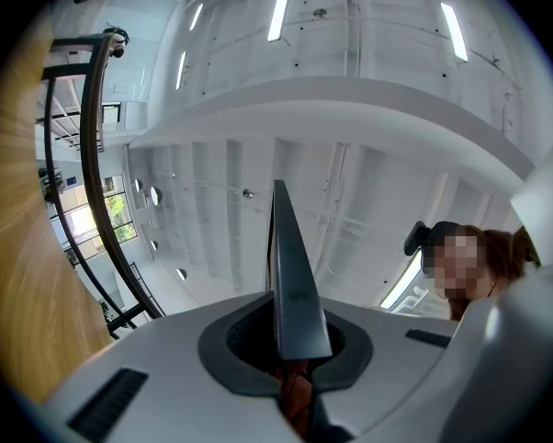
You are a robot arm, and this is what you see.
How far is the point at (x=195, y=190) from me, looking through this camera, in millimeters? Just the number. 4213
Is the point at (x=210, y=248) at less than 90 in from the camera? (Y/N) N
